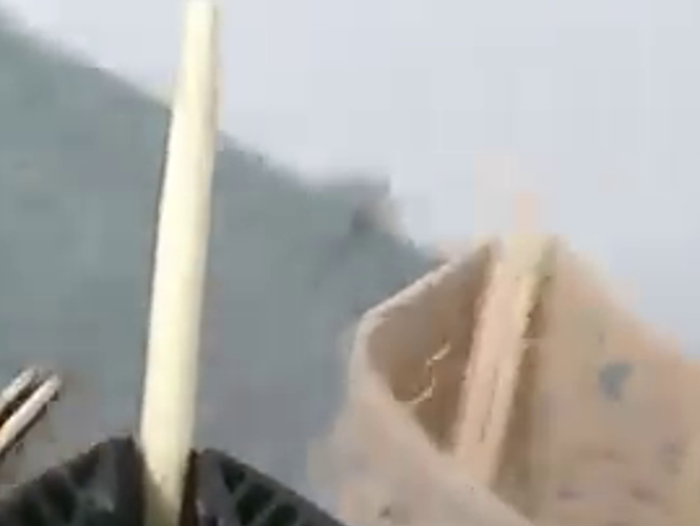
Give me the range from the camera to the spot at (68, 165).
20.2 in
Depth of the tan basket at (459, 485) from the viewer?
9.7 in
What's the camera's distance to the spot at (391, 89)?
20.7 in
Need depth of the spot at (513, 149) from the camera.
20.2 in
